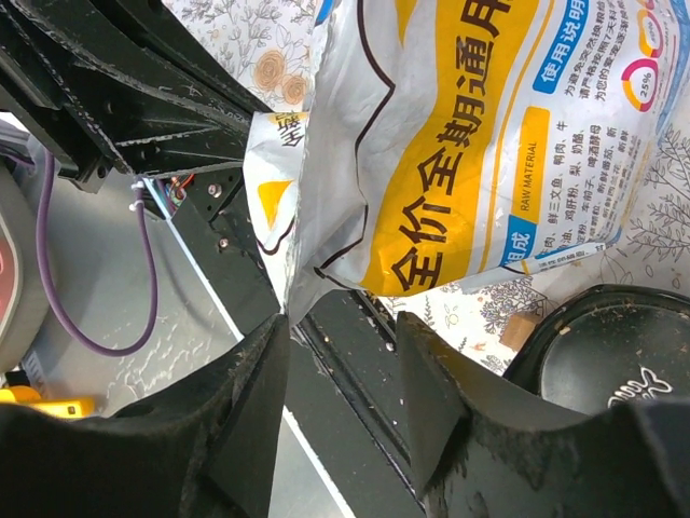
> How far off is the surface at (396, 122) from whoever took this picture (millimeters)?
Looking through the camera, the surface at (396, 122) is about 133 mm away.
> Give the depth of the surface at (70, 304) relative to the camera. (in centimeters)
From the viewpoint of this photo, the surface at (70, 304) is 62.7 cm away.
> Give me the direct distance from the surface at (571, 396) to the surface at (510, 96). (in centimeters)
The distance separating the surface at (571, 396) and the surface at (510, 96) is roughly 20.8 cm.
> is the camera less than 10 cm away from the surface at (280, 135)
no
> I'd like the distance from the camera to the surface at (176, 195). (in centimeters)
Measured from the camera, the surface at (176, 195) is 51.6 cm away.
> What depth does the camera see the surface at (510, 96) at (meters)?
From the viewpoint of this photo, the surface at (510, 96) is 0.152 m away.
